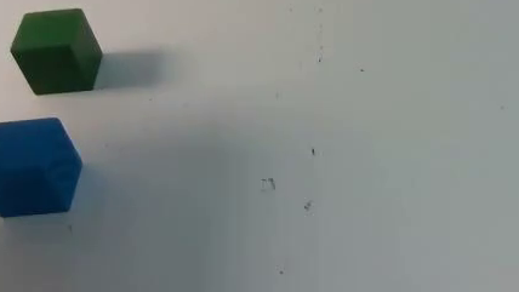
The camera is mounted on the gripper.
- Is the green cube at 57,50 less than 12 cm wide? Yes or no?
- Yes.
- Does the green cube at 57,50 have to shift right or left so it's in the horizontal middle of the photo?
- Right.
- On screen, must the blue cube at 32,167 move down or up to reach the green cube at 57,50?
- Up.
